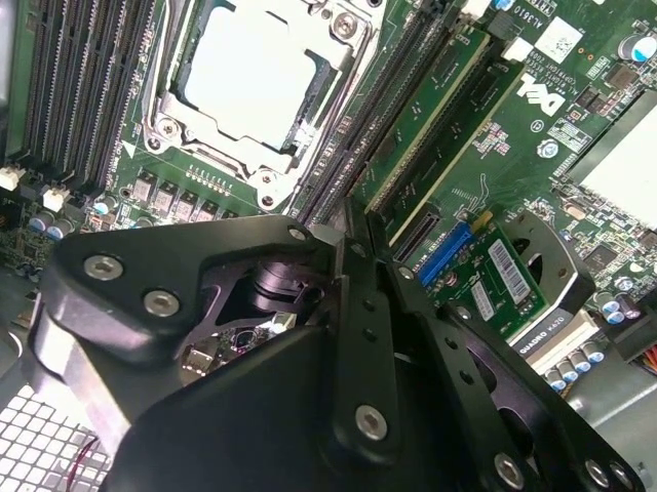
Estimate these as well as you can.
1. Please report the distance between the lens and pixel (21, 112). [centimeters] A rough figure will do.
Depth: 18 centimeters.
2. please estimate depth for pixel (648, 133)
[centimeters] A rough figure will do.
Around 15 centimeters.
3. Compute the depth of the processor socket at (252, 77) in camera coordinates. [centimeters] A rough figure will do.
16 centimeters from the camera.
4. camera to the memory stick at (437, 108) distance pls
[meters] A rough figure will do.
Depth: 0.14 meters.
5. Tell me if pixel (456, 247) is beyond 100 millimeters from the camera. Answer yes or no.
Yes
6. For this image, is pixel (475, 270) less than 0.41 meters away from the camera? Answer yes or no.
Yes
